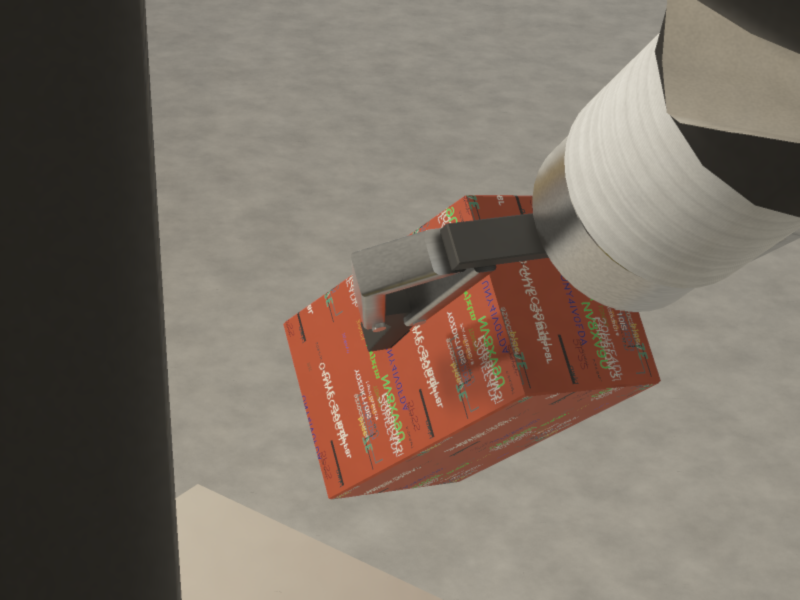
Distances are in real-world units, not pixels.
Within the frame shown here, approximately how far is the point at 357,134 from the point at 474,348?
227.2 cm

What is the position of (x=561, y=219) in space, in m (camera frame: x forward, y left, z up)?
(0.513, -0.050, 0.025)

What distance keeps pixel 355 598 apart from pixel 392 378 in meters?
0.111

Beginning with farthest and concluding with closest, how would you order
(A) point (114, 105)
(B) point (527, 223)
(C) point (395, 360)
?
1. (C) point (395, 360)
2. (B) point (527, 223)
3. (A) point (114, 105)

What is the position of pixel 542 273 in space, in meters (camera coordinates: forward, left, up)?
(0.601, -0.051, 0.010)

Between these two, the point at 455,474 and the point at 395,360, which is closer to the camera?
the point at 395,360

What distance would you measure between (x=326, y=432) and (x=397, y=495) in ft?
4.012

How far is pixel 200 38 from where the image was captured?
3.245m

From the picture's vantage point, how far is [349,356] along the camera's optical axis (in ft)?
2.136

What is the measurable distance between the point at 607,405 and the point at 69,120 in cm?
43.6

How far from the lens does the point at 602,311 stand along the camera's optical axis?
0.612 metres

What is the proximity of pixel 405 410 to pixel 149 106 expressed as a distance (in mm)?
385

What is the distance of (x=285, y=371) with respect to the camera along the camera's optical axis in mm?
2110

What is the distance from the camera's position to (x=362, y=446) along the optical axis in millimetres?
647

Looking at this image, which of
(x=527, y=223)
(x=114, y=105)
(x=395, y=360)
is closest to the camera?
(x=114, y=105)

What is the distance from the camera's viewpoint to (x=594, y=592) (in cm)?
173.6

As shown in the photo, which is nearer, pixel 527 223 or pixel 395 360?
pixel 527 223

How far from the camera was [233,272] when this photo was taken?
2350 mm

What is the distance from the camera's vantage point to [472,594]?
5.649 ft

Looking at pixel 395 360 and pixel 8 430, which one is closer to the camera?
pixel 8 430

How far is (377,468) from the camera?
64.0 centimetres

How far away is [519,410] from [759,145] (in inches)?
7.63

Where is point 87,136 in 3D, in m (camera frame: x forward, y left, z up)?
(0.221, 0.041, 0.022)
